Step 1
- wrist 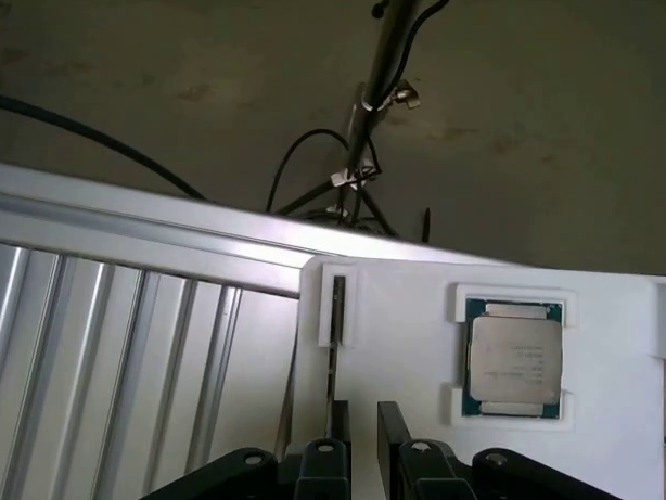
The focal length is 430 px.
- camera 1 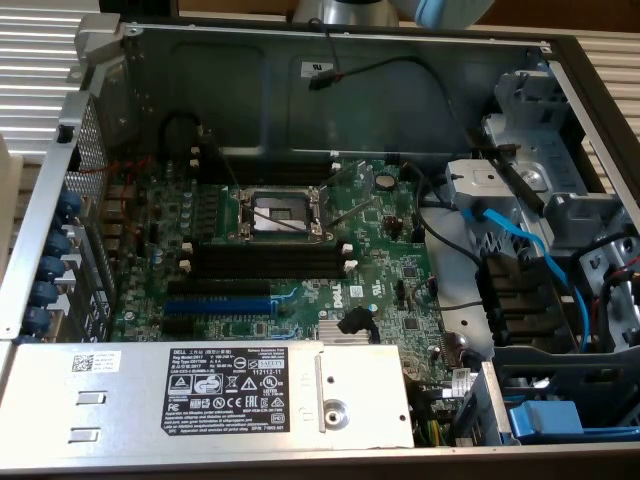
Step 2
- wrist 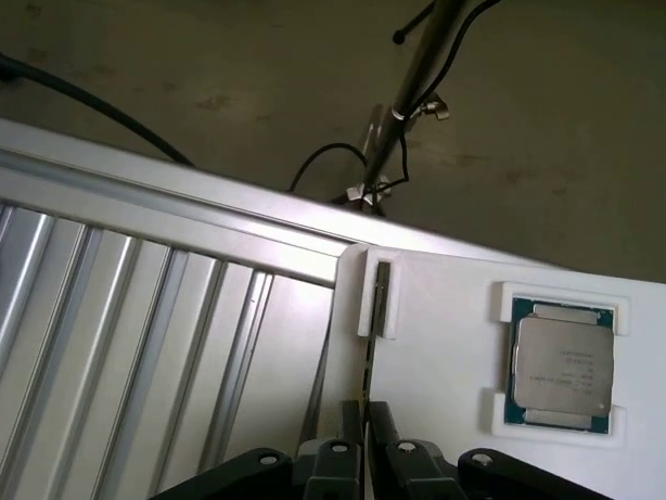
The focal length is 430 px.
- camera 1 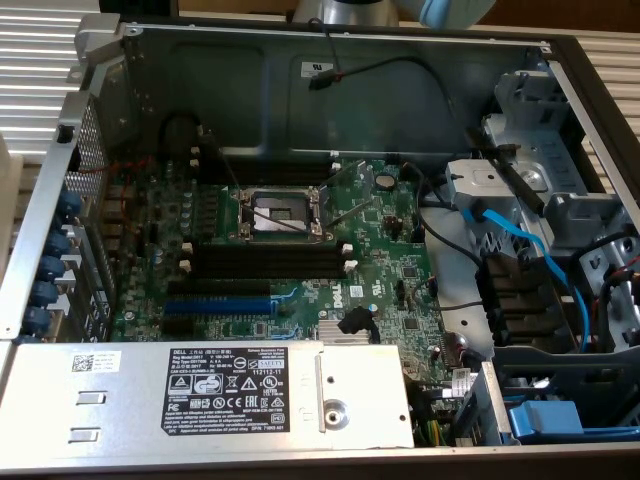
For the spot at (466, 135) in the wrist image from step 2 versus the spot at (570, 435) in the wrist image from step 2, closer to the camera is the spot at (570, 435) in the wrist image from step 2.
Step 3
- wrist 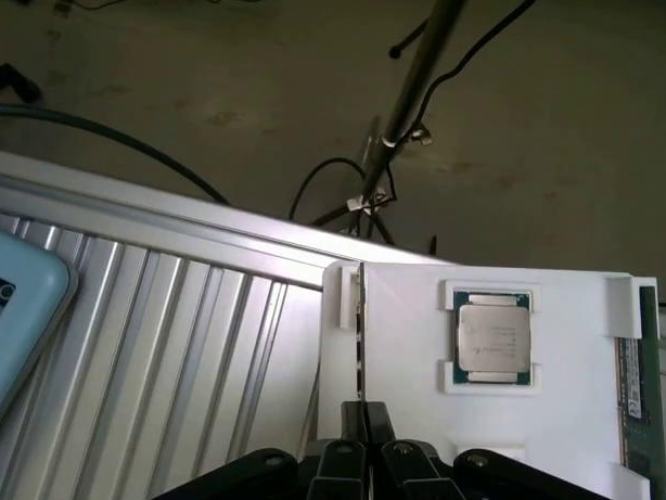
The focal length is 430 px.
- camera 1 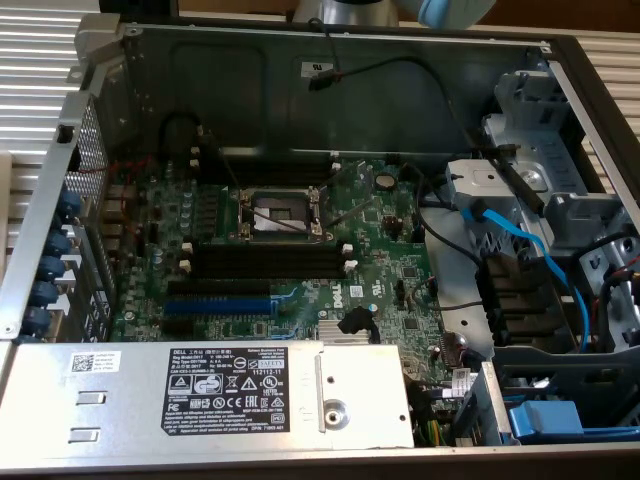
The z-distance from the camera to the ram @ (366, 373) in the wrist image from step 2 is 18 cm.
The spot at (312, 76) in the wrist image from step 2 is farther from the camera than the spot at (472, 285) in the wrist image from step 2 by 96 cm.
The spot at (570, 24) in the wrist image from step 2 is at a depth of 125 cm.
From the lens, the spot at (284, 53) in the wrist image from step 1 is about 114 cm away.
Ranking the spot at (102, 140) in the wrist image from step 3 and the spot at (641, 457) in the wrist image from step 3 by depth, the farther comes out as the spot at (102, 140) in the wrist image from step 3.
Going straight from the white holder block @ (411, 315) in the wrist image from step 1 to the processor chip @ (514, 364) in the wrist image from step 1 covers 5 cm.
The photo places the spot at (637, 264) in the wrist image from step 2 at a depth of 112 cm.
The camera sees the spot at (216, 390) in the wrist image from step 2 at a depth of 19 cm.
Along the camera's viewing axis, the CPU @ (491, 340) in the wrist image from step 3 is 24 cm out.
